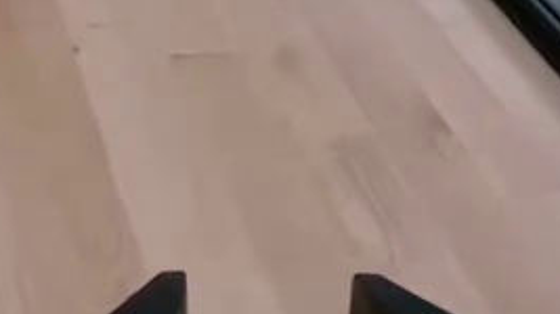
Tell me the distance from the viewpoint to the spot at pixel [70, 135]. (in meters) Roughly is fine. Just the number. 0.28
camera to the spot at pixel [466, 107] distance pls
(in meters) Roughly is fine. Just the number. 0.39
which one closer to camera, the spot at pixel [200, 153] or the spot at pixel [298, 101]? spot at pixel [200, 153]
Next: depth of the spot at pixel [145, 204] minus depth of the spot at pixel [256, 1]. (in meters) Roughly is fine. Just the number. -0.12
